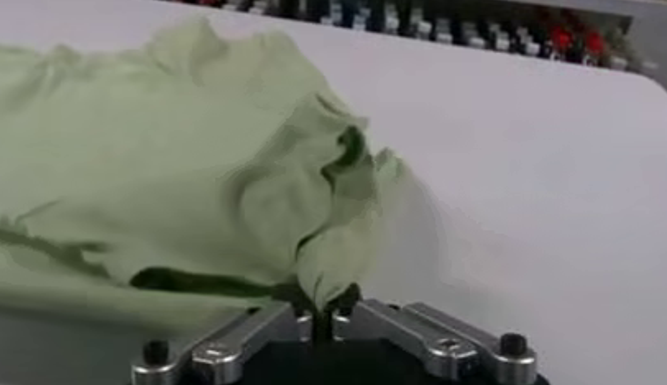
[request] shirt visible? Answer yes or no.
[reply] yes
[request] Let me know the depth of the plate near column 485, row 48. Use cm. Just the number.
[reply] no plate in this image
